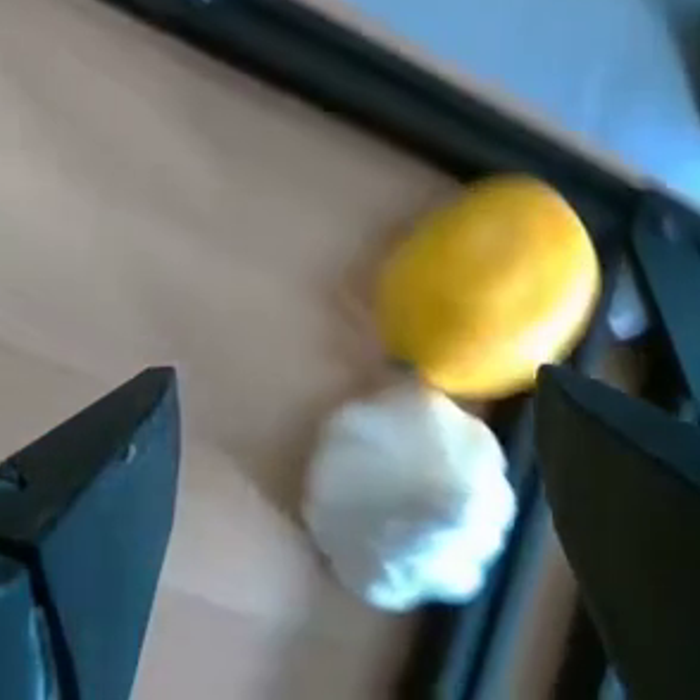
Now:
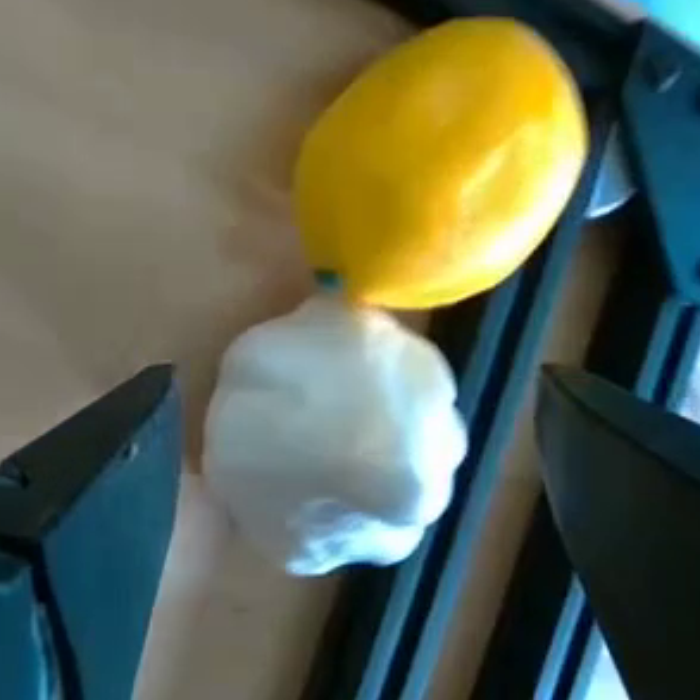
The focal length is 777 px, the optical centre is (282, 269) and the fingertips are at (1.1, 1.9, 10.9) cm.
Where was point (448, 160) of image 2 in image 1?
[487, 281]
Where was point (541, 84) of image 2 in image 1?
[558, 229]
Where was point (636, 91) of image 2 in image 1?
[643, 239]
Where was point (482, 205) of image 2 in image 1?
[514, 313]
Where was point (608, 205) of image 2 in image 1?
[634, 331]
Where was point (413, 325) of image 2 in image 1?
[469, 409]
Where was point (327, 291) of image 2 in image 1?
[399, 378]
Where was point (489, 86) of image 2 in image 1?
[516, 230]
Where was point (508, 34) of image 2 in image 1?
[531, 194]
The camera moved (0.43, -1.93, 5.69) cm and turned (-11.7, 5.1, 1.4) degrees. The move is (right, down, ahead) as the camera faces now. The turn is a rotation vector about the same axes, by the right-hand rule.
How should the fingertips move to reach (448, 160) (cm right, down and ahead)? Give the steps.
Match in image 1: (487, 281)
Lens distortion: small
Without the rotation = (487, 281) rotated by (11.7, -5.1, -1.4) degrees = (416, 118)
Disparity in y = 118 - 160 = -42 px
Pixels from centre = 118 - 269 = -151 px
Depth = (focal length · move down - pixels from centre · move ahead) / disparity = (777 · (-1.93) - (-151) · 5.69) / (-42) = (-1499.61 - (-859.19)) / (-42) = -640.42 / (-42) = 15.2 cm
Right of the camera = (x - centre x) · depth / focal length = (448 - 282) · 15.2 / 777 = 3.2 cm
Down from the camera = (y - centre y) · depth / focal length = (160 - 269) · 15.2 / 777 = -2.1 cm
Offset = (right, down, depth) - fingertips = (3.2, -2.1, 15.2) - (1.1, 1.9, 10.9) = (2.1, -4.0, 4.3) cm
If I closed now, would that point be between the fingertips? no
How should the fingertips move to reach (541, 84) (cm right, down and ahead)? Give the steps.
Match in image 1: (558, 229)
Lens distortion: small
Without the rotation = (558, 229) rotated by (11.7, -5.1, -1.4) degrees = (487, 63)
Disparity in x = 487 - 541 = -54 px
Pixels from centre = 487 - 282 = 205 px
Depth = (focal length · move right - pixels from centre · move ahead) / disparity = (777 · 0.43 - 205 · 5.69) / (-54) = (334.11 - 1166.45) / (-54) = -832.34 / (-54) = 15.4 cm
Right of the camera = (x - centre x) · depth / focal length = (541 - 282) · 15.4 / 777 = 5.1 cm
Down from the camera = (y - centre y) · depth / focal length = (84 - 269) · 15.4 / 777 = -3.7 cm
Offset = (right, down, depth) - fingertips = (5.1, -3.7, 15.4) - (1.1, 1.9, 10.9) = (4.0, -5.6, 4.5) cm
If I closed now, would that point be between the fingertips? no
